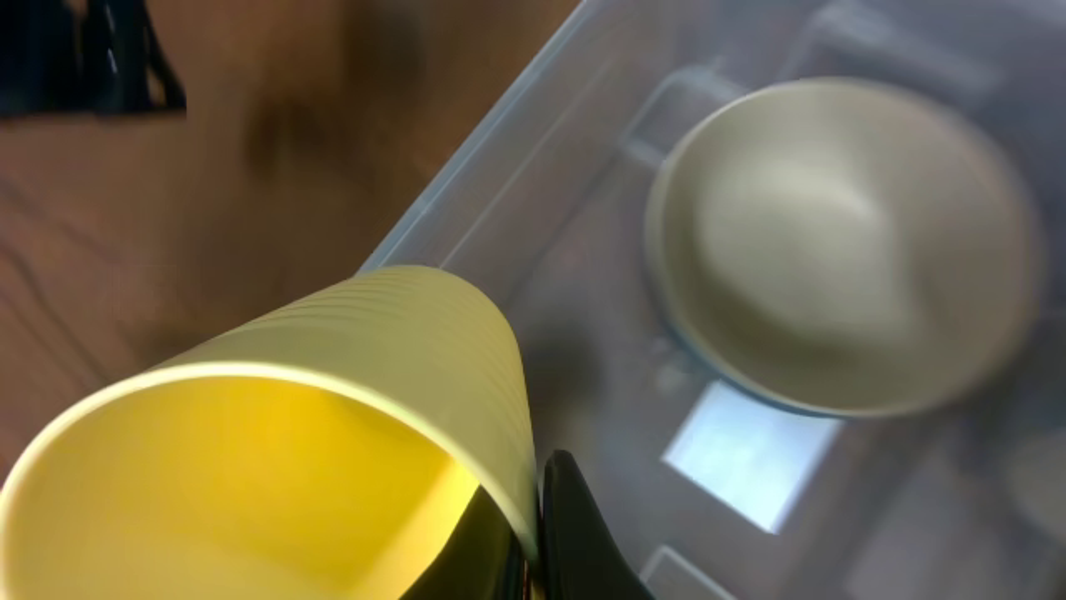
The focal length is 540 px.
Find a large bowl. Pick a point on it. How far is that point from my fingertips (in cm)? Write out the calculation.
Where the fingertips would meet: at (527, 496), depth ≈ 9.5 cm
Large bowl: at (845, 257), depth ≈ 31.1 cm
Ahead = object depth - fingertip depth = 31.1 - 9.5 = 21.6 cm
Right of the fingertips ≈ 18.4 cm
Down from the fingertips ≈ -5.8 cm
Straight-line distance = sqrt(ahead^2 + right^2 + down^2) = sqrt(21.6^2 + 18.4^2 + (-5.8)^2) = 29.0 cm
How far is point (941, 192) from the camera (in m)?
0.266
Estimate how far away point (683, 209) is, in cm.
30.6
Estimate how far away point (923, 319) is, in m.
0.269
